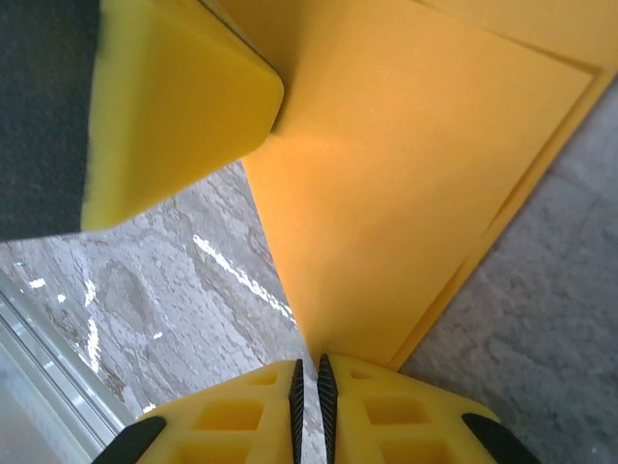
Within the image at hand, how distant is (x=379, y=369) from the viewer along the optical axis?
8.1 centimetres

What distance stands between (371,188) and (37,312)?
227 mm

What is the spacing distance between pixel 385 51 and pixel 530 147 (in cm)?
2.7

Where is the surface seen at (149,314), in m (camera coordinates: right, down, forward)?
(-0.059, 0.030, 0.138)

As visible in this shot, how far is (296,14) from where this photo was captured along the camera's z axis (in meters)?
0.069

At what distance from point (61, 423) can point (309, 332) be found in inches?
10.02

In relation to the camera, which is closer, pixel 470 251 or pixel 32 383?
pixel 470 251

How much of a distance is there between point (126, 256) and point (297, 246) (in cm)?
7.9

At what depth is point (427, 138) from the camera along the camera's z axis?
63 mm

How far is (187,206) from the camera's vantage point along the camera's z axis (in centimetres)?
10.6

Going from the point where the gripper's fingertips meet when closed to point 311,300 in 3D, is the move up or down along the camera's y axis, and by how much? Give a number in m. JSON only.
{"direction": "up", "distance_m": 0.020}

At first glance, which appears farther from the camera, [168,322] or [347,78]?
[168,322]

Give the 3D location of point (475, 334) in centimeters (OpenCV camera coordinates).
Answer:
(3.1, 1.9, 7.0)

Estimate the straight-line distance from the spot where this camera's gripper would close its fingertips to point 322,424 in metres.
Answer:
0.019

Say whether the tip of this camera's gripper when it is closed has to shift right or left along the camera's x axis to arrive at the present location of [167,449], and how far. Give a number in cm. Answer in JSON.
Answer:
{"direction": "left", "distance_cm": 2.2}

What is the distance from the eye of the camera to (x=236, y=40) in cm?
6.3

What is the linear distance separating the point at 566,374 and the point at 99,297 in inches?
6.40

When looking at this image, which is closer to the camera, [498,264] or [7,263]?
[498,264]

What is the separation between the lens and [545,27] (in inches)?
1.98

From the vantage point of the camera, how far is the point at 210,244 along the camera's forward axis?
0.105 m

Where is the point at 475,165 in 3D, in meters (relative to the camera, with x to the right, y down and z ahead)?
(0.026, -0.011, 0.060)

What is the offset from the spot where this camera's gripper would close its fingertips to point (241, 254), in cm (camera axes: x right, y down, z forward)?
(-1.9, -3.0, 0.6)

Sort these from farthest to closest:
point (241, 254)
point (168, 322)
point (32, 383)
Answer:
point (32, 383), point (168, 322), point (241, 254)

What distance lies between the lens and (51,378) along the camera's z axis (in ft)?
0.781

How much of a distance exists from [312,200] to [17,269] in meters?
0.211

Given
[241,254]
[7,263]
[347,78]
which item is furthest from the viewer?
[7,263]

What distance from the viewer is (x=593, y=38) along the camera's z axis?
0.048 meters
